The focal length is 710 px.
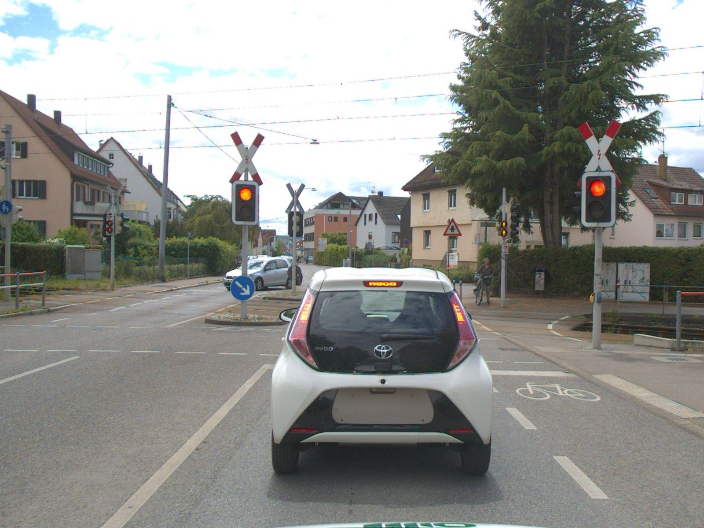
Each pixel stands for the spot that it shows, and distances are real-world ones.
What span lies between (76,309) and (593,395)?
1751 cm

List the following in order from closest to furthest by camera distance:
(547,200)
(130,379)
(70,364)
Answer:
(130,379) → (70,364) → (547,200)

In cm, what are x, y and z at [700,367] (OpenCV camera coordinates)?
(530, 151, 1060)

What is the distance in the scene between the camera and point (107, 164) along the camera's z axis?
66739 mm

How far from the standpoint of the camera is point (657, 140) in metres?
25.6

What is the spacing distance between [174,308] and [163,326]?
613 centimetres

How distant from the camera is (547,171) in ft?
91.2

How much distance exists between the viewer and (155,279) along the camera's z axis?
40.3m

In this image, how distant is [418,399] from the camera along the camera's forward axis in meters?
4.90

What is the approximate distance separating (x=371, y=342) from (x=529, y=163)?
22.2 meters

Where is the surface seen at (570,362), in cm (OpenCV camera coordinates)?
(353, 152, 1136)

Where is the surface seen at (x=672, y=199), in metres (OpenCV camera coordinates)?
(26.86, -5.14, 58.43)

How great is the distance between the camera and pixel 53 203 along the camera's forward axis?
54.3 m

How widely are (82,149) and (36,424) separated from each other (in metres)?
56.9

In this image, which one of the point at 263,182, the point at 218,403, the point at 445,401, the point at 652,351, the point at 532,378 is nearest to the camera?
the point at 445,401

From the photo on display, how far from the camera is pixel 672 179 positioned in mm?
62011

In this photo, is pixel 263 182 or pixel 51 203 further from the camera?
pixel 51 203

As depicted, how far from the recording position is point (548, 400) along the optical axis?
26.4 feet

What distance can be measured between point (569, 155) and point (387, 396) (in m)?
21.8

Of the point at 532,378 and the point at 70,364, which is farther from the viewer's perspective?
the point at 70,364

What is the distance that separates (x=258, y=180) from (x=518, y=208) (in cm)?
1591

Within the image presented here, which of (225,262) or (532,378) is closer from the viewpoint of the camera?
(532,378)

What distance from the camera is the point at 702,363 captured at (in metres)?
11.2
